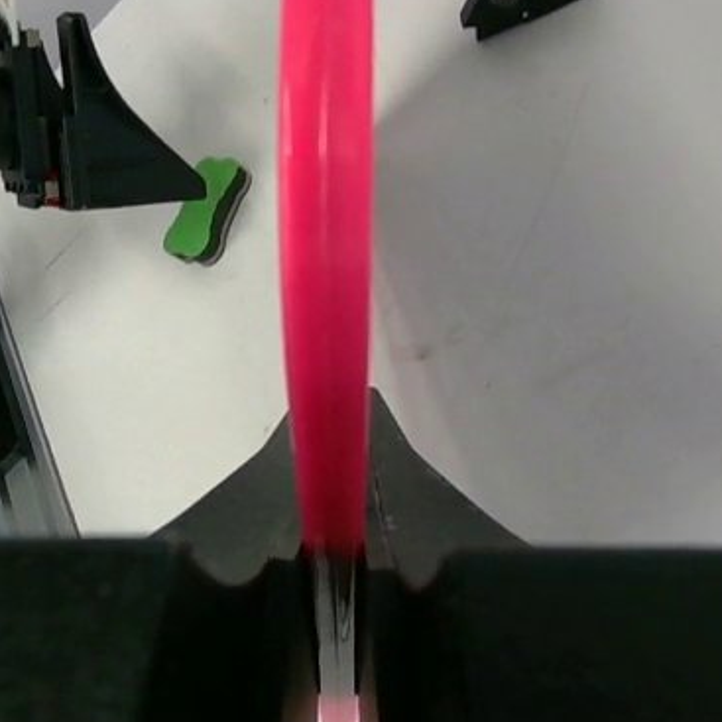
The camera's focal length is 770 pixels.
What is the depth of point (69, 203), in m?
0.41
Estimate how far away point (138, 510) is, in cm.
45.3
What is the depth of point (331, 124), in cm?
6.0
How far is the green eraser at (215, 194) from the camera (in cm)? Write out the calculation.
Real size ≈ 7.5 cm
Edges: (186, 261), (232, 159)
Size in pixels = √((232 − 186)² + (261 − 159)²) = 112 px
Distance = focal length × real size ÷ size in pixels = 770 × 7.5 ÷ 112 = 51.6 cm
